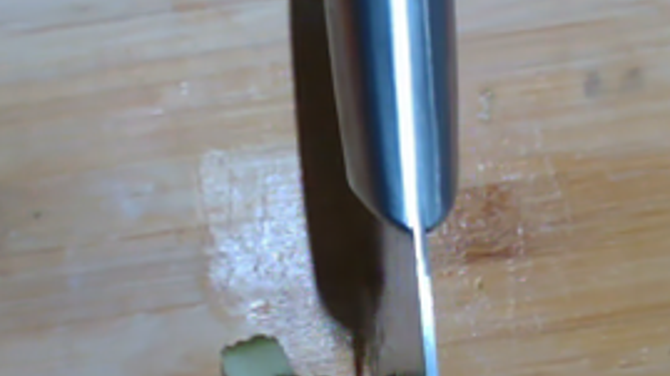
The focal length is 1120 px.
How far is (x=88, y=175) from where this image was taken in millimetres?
282

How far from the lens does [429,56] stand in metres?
0.183

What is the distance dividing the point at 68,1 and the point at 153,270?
7.4cm

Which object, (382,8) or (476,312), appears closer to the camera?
(382,8)

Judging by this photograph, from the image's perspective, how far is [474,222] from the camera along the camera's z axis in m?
0.286

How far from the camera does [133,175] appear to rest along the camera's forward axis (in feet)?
0.930

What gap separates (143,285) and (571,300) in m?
0.106

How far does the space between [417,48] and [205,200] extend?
0.376ft

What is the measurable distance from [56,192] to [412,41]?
132 mm

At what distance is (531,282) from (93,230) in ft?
0.361

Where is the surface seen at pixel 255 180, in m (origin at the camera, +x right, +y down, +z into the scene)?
(-0.020, -0.002, 0.285)

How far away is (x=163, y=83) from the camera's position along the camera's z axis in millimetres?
287

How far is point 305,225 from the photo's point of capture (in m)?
0.284

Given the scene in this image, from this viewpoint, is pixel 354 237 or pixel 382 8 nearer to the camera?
pixel 382 8

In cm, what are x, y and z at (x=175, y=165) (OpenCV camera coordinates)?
(-4.1, -0.6, 28.4)

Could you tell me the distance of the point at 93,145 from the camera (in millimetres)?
283

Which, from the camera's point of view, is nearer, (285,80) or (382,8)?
(382,8)

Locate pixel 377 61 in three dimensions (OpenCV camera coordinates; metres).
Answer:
(0.007, -0.020, 0.182)

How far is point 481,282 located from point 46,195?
0.112 m

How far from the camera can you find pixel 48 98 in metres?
0.284

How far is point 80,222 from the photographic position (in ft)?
0.921
